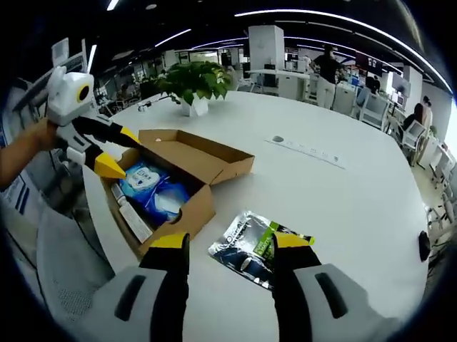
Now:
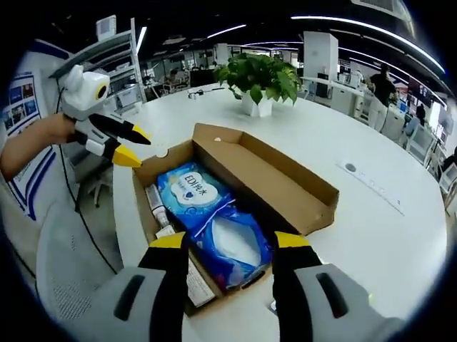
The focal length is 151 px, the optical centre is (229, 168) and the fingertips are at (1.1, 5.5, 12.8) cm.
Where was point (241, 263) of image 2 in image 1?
[173, 213]
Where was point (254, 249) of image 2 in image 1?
[180, 202]
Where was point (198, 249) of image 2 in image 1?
[146, 212]
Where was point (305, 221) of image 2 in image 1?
[214, 177]
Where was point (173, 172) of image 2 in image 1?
[128, 170]
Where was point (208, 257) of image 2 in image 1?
[152, 216]
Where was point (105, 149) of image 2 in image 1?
[86, 158]
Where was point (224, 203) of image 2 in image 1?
[161, 180]
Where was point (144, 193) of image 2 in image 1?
[110, 190]
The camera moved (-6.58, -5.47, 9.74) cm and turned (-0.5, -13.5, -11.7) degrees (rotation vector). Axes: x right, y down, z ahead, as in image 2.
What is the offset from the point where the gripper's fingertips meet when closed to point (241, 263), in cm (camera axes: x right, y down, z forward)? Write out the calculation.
Same point in image 1: (173, 213)
Lens distortion: too large to triangulate
Depth by eye ≈ 15.4 cm
Right of the camera ≈ 1.5 cm
Down from the camera ≈ 11.4 cm
Offset = (right, down, depth) − fingertips = (1.5, 11.4, 15.4) − (1.1, 5.5, 12.8) = (0.4, 5.9, 2.6) cm
Would the fingertips close on that exact spot? no
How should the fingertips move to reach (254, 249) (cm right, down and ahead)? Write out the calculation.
Same point in image 1: (180, 202)
Lens distortion: too large to triangulate
Depth by eye ≈ 17.2 cm
Right of the camera ≈ 3.2 cm
Down from the camera ≈ 10.4 cm
Offset = (right, down, depth) − fingertips = (3.2, 10.4, 17.2) − (1.1, 5.5, 12.8) = (2.1, 4.9, 4.4) cm
Would the fingertips close on that exact spot? no
